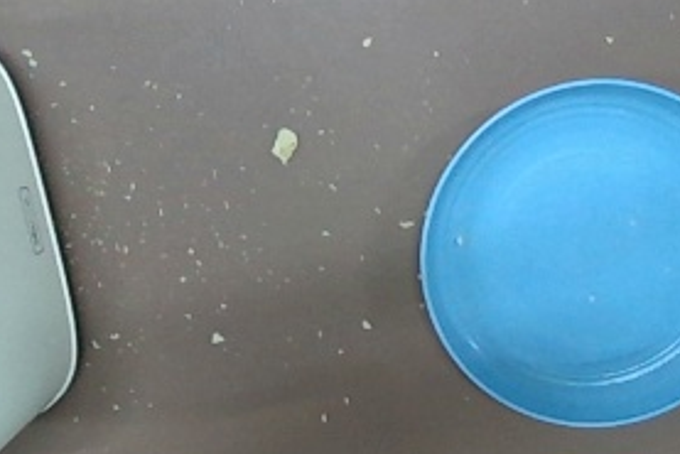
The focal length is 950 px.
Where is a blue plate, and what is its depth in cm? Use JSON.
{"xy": [600, 241], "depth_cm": 54.8}
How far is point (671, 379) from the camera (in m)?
0.550
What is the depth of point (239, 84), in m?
0.547
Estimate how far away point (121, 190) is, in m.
0.557
